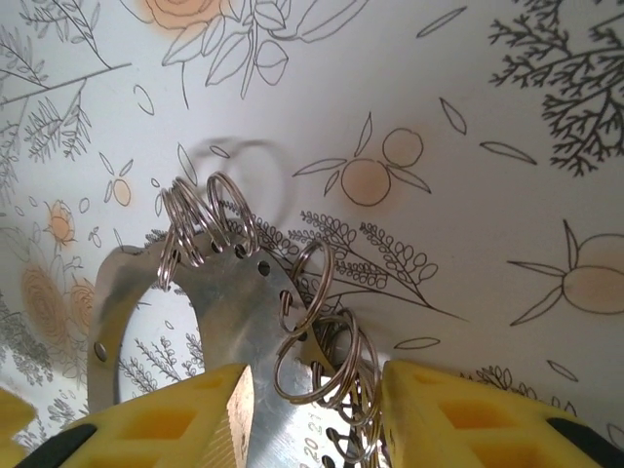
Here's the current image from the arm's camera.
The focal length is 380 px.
Input: Compute the depth of the surface at (350, 163) in camera coordinates. (in inches)
Output: roughly 3.4 in
Input: the surface at (61, 295) further from lens than the surface at (246, 226)
Answer yes or no.
Output: yes
Input: How far away does the surface at (105, 331) sit from the point where this was shot, in inches?
Output: roughly 6.2 in
